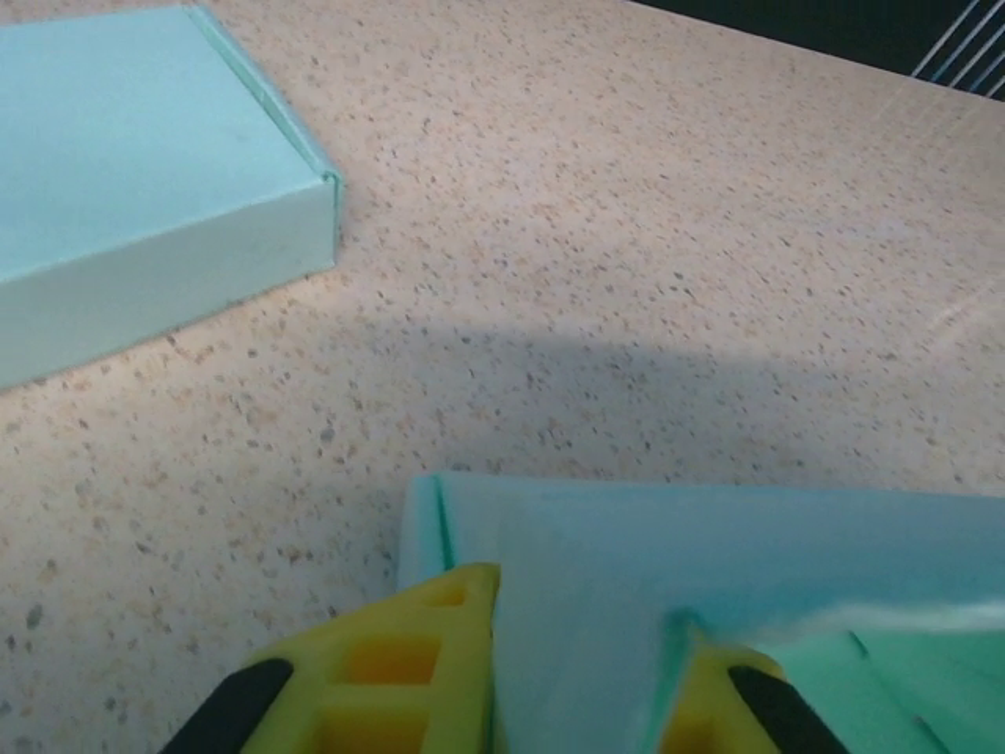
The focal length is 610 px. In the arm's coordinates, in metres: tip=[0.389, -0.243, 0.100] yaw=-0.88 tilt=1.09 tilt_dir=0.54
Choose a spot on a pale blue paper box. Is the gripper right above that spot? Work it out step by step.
Pale blue paper box: at (168, 192)
Going straight down, the gripper lands at: (416, 681)
Error right in the image ≈ -0.092 m
Error up in the image ≈ 0.118 m
Image right, in the arm's axes = (cos(yaw), sin(yaw)) = (cos(-0.88), sin(-0.88)) = (0.637, -0.771)
Image up, in the arm's axes = (-sin(yaw), cos(yaw)) = (0.771, 0.637)
Move = error right * image right + error up * image up = -0.092 * (0.637, -0.771) + 0.118 * (0.771, 0.637) = (0.032, 0.146) m
Goal = tip + move = (0.389, -0.243) + (0.032, 0.146) = (0.421, -0.097) m
Distance to move = sqrt(0.032^2 + 0.146^2) = 0.149 m
Lined up (within 0.02 m)? 0.149 >= 0.02, so no
